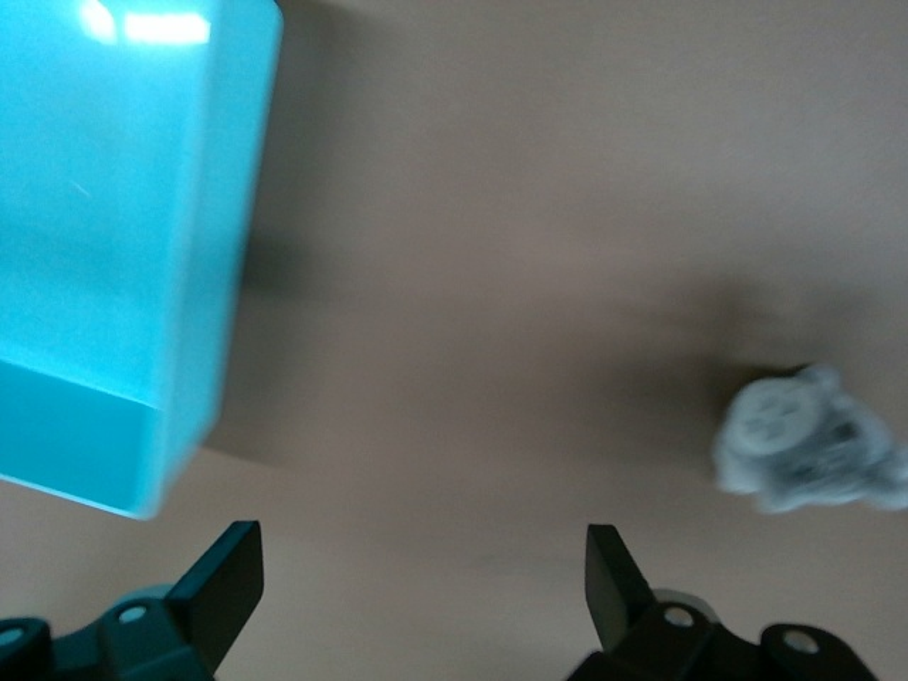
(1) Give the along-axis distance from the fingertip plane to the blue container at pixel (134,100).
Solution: 0.195 metres
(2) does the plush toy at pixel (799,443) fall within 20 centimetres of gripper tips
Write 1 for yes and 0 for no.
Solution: 0
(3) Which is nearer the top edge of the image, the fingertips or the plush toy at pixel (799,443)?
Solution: the plush toy at pixel (799,443)
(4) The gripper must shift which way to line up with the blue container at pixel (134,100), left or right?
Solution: left
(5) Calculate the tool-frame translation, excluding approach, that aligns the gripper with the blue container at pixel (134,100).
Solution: left by 0.193 metres, up by 0.201 metres
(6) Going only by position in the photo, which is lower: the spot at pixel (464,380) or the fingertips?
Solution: the fingertips
